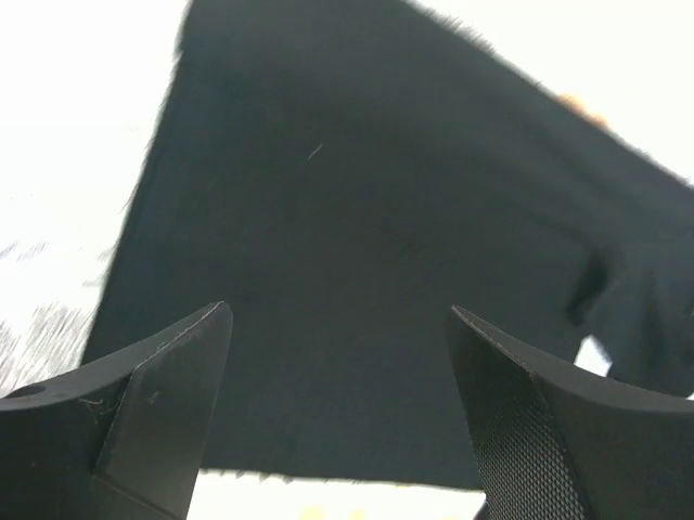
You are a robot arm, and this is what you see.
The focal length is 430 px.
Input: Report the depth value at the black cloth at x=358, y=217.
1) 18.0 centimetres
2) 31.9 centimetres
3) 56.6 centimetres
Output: 2)
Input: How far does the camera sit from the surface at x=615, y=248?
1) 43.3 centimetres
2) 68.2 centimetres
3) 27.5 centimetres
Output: 1)
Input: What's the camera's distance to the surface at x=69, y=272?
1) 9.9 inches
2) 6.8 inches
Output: 1)
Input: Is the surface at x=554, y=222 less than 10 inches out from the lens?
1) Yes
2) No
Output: 2)
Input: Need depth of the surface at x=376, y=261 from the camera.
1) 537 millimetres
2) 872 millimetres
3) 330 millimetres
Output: 3)
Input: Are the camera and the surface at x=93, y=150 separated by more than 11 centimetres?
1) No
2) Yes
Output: 2)
